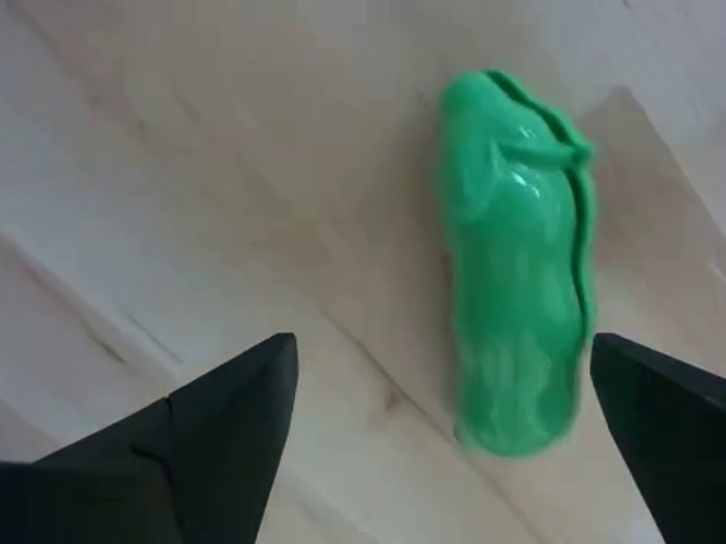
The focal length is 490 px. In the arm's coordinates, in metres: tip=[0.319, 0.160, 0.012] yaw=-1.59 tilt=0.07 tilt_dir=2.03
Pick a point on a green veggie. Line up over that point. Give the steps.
Green veggie: pixel (518, 265)
Where the gripper would land: (460, 353)
Error right in the picture: about 0.011 m
Error up in the picture: about 0.024 m
Picture right, in the arm's axes = (cos(yaw), sin(yaw)) = (cos(-1.59), sin(-1.59)) = (-0.019, -1.000)
Picture up, in the arm's axes = (-sin(yaw), cos(yaw)) = (1.000, -0.019)
Move = error right * picture right + error up * picture up = 0.011 * (-0.019, -1.000) + 0.024 * (1.000, -0.019) = (0.024, -0.011) m
Target = tip + move = (0.319, 0.160) + (0.024, -0.011) = (0.343, 0.149) m
Length of the move = sqrt(0.024^2 + (-0.011)^2) = 0.026 m
Already lined up (within 0.02 m)? 0.026 >= 0.02, so no
